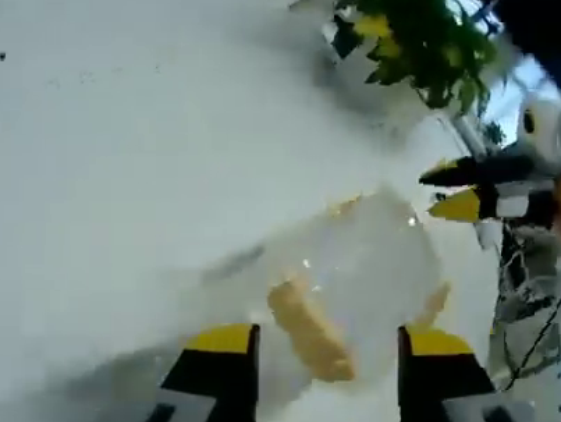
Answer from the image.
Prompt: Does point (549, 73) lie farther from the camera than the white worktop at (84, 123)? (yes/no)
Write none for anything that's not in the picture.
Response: yes

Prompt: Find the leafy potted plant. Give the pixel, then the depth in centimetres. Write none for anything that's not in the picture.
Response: (418, 25), 36 cm

